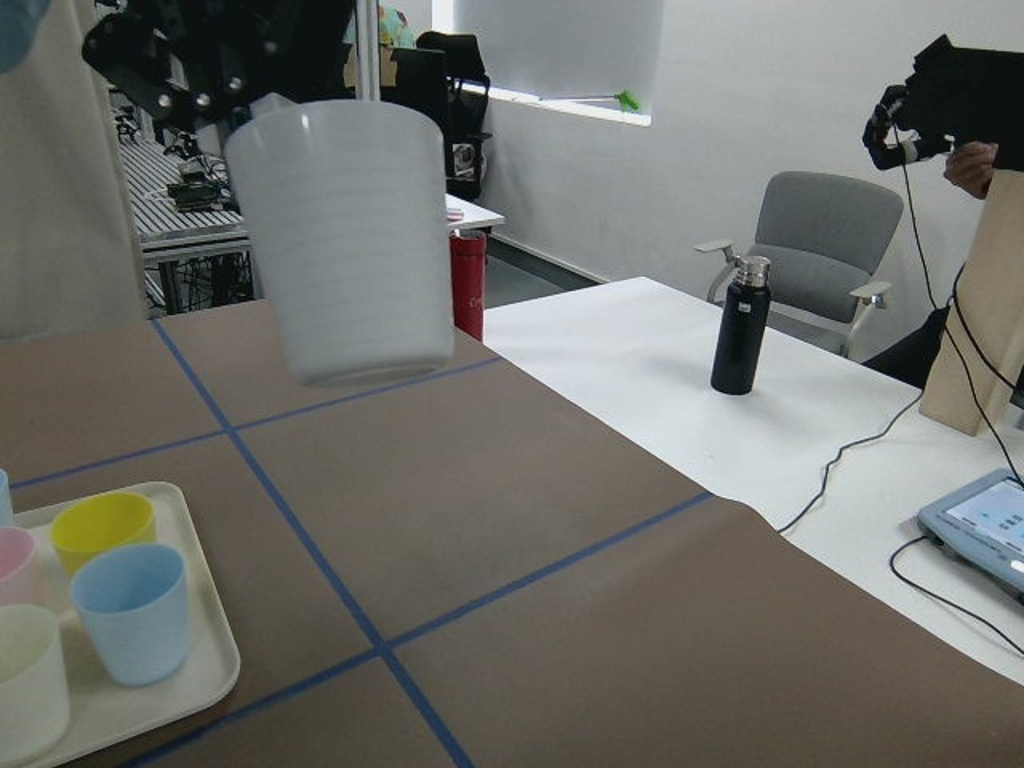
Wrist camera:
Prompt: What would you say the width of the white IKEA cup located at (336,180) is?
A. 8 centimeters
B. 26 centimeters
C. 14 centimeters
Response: A

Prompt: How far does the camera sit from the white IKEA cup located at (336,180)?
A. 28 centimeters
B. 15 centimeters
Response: A

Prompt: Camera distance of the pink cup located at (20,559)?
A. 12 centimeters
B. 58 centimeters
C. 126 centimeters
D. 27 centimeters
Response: B

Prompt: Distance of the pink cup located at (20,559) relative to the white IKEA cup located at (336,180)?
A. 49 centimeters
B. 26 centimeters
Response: A

